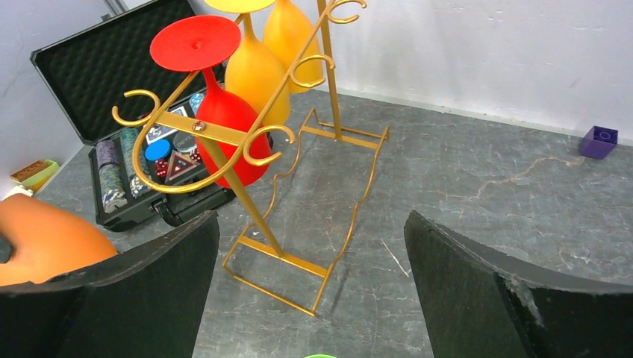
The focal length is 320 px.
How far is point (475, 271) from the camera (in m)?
0.084
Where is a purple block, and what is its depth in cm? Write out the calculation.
Location: (599, 142)
Opposite edges: (595, 158), (601, 127)
Span in pixels = √((601 − 595)² + (158 − 127)²) = 32 px
True span ≈ 5.0 cm
Depth = focal length × true span / span in pixels = 320 × 5.0 / 32 = 50.0 cm
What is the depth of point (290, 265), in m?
0.511
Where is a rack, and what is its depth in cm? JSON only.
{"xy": [212, 133], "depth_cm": 22.4}
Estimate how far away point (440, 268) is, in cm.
10.8
